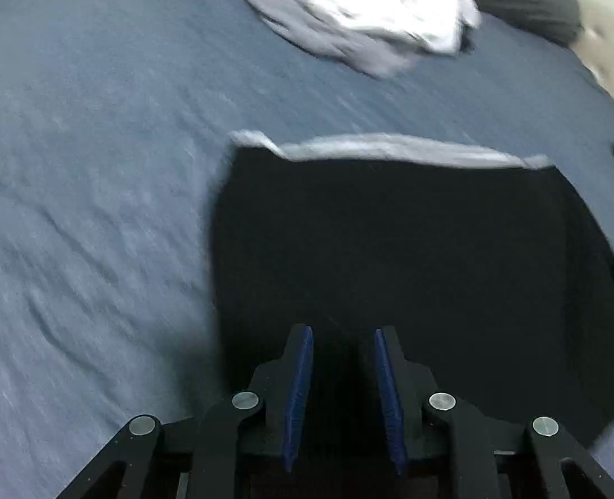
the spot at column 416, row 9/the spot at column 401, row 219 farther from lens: spot at column 416, row 9
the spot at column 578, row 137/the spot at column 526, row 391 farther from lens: spot at column 578, row 137
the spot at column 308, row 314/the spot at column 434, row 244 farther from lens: spot at column 434, row 244
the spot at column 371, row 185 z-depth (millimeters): 270
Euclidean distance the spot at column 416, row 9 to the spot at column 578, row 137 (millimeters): 414
